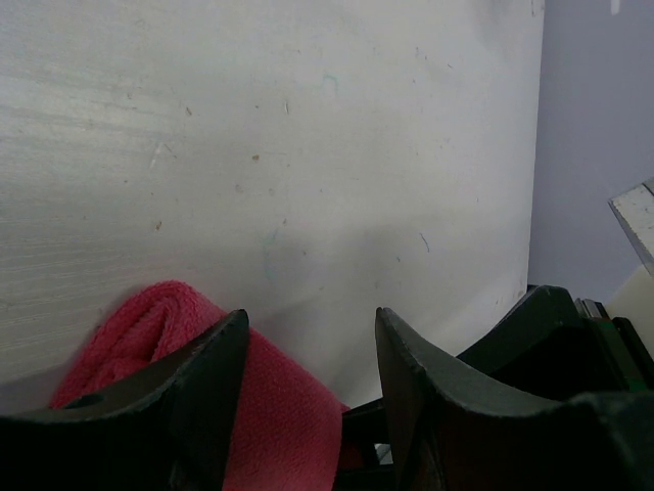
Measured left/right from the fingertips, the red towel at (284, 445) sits 0.4 in to the left.
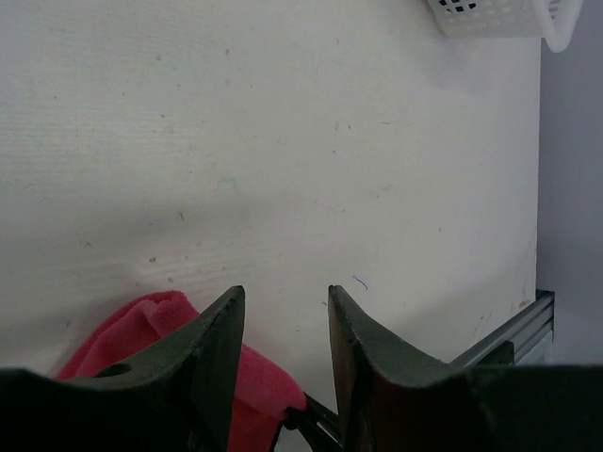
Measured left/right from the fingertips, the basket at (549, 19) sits 8.0 in to the right.
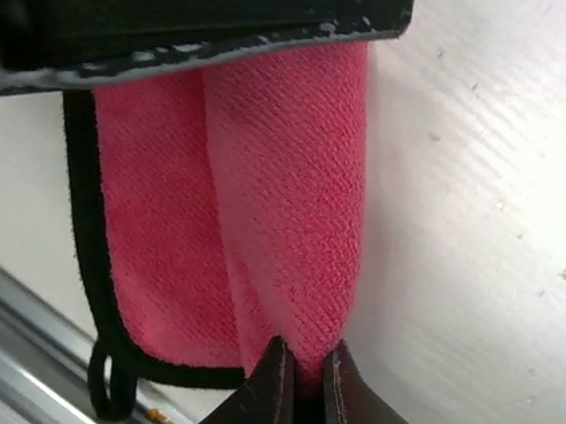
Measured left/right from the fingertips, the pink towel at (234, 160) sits 0.8 in to the left.
